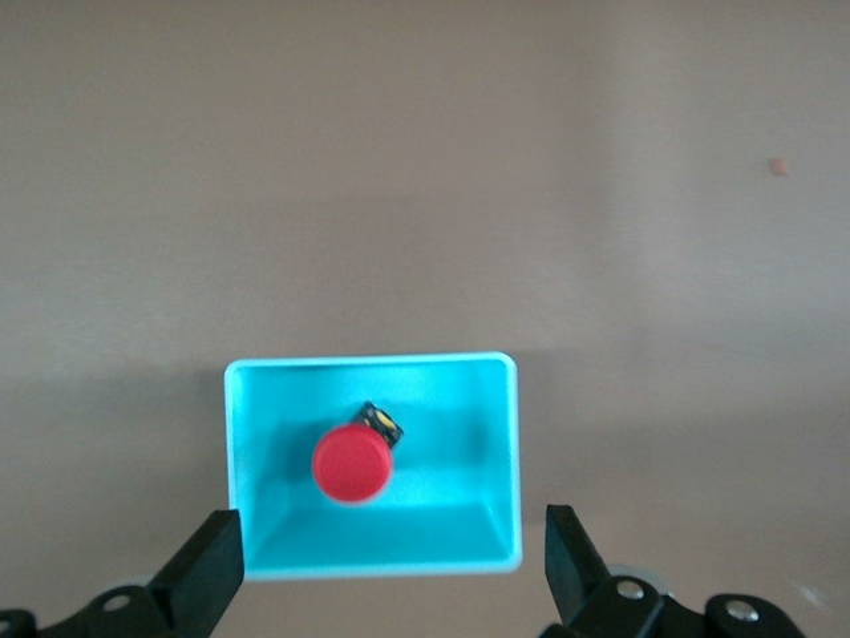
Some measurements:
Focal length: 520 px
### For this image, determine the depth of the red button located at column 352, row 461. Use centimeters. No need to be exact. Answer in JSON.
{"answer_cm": 25}

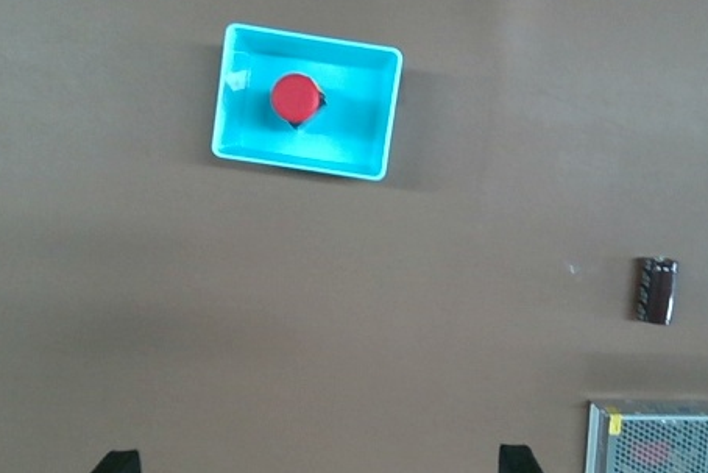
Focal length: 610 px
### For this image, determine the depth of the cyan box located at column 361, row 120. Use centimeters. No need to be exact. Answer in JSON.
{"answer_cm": 56}

